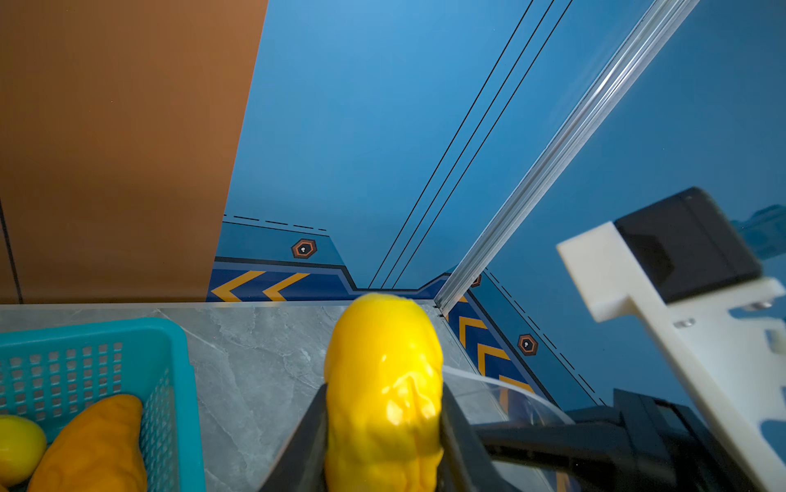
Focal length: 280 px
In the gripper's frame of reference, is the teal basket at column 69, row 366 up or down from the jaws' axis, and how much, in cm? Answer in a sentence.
For the arm to point straight at the teal basket at column 69, row 366, its up/down shift in the gripper's frame is 12.9 cm down.
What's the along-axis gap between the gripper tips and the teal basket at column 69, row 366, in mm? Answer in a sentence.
The along-axis distance from the fingertips to the teal basket at column 69, row 366 works out to 120 mm.
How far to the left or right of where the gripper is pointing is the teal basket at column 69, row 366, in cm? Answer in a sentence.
Measured sideways from the fingers, the position of the teal basket at column 69, row 366 is 29.9 cm left.
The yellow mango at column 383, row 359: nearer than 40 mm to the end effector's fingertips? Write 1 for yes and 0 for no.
1
